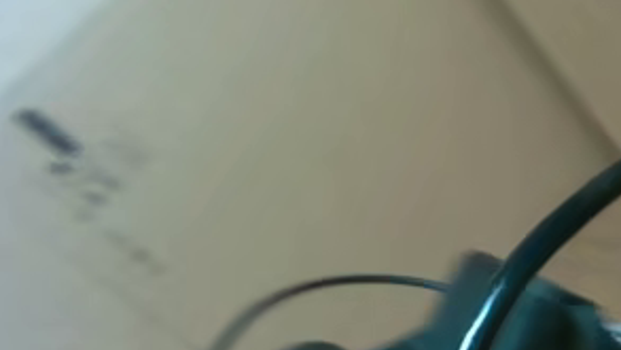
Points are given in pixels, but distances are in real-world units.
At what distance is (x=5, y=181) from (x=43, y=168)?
0.129 ft

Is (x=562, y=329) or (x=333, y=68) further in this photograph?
(x=333, y=68)

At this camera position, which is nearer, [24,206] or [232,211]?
[24,206]

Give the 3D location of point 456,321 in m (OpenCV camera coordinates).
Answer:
(0.066, 0.067, 0.305)

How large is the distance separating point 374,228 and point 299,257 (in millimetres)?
112

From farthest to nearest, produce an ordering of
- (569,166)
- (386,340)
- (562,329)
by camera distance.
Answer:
(569,166)
(386,340)
(562,329)

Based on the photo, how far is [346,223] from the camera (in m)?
0.95

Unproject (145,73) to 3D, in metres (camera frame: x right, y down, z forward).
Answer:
(-0.188, -0.119, 0.872)

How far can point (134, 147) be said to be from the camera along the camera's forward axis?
86.9cm

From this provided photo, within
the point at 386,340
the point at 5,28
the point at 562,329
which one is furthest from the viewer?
the point at 386,340

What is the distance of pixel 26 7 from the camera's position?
83.7 cm

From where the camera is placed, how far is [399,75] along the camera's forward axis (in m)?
0.96

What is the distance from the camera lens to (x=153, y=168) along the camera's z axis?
87.6cm

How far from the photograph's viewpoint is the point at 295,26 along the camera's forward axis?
91.9 centimetres

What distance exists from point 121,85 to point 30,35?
10.4cm

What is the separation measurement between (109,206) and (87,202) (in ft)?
0.07

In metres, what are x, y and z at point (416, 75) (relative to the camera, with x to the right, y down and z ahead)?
(0.151, -0.140, 0.967)

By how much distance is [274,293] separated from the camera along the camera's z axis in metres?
0.92

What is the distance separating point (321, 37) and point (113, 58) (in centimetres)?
25.2

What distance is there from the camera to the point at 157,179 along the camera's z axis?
87.7cm

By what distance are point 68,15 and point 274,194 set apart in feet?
1.01

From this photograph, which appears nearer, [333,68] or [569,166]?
[333,68]

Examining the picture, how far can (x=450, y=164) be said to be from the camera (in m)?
0.99
